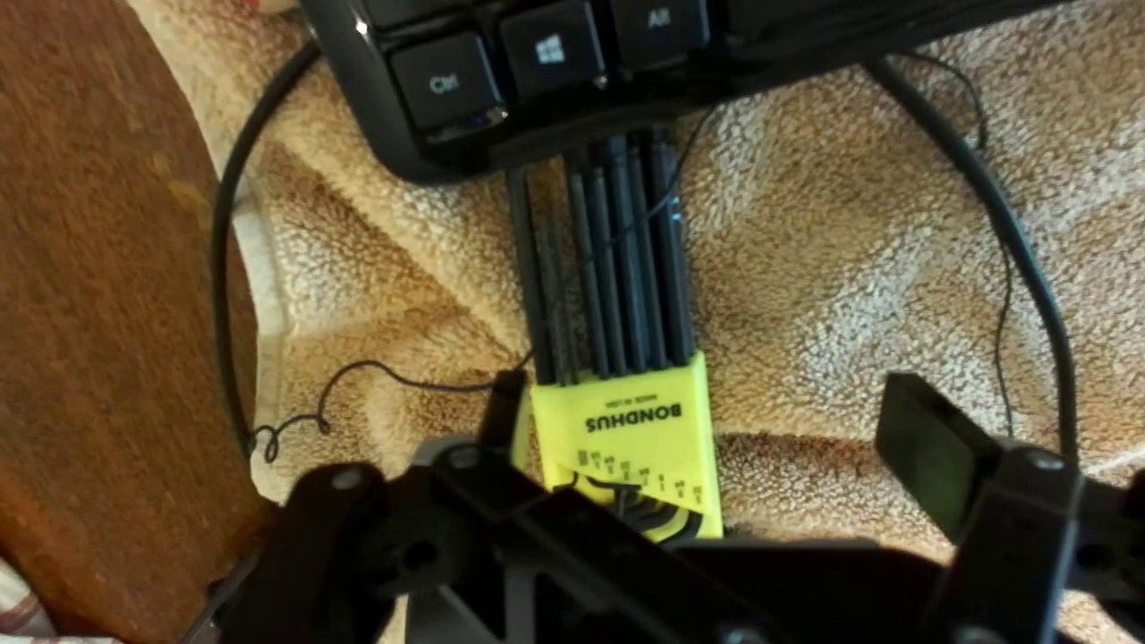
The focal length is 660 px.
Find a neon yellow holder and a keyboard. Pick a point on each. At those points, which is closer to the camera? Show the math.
Neon yellow holder: pixel (646, 448), depth ≈ 17.5 cm
Keyboard: pixel (490, 83), depth ≈ 14.3 cm
Compare the depths: 14.3 < 17.5
Closer: keyboard
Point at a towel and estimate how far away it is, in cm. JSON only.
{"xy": [848, 278], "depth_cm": 19.3}
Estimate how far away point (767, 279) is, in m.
0.195
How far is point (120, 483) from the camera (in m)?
0.230
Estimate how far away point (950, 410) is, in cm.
13.4
